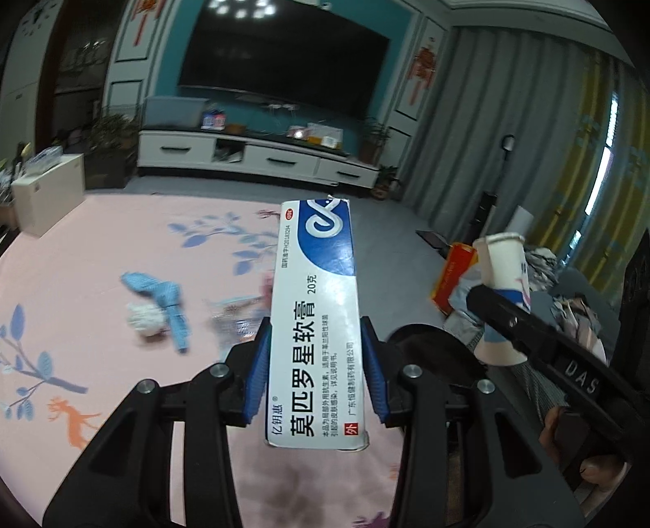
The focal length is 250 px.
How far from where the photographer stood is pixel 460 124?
189.7 centimetres

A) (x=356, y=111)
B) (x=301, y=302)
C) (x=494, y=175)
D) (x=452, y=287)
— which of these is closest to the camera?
(x=301, y=302)

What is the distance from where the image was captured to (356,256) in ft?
4.61

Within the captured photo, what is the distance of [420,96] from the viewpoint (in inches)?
82.17

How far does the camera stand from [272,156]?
5.790 ft

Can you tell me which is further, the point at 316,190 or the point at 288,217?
the point at 316,190

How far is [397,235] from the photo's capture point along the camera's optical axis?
186.4 cm

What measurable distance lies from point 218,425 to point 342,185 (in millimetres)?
2255

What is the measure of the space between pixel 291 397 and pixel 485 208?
1.91 m

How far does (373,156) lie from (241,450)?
2.45m

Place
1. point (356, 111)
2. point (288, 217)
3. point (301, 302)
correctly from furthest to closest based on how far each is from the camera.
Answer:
point (356, 111), point (288, 217), point (301, 302)

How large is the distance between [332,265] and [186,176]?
1.95m

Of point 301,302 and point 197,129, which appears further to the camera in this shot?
point 197,129

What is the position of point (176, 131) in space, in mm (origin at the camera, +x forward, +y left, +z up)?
(1363, 1042, 933)

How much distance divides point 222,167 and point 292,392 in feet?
6.25

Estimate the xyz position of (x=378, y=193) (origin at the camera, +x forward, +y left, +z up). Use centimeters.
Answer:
(244.6, -55.0, 71.5)

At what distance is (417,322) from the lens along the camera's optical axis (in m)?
1.07

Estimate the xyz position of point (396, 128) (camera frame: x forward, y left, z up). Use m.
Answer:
(2.254, -0.750, 1.392)

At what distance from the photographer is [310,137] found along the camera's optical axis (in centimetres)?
199.9

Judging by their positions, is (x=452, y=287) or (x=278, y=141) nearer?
(x=452, y=287)

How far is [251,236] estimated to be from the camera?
47.0cm

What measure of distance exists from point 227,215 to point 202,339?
0.33 meters

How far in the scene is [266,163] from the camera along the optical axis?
177.8cm
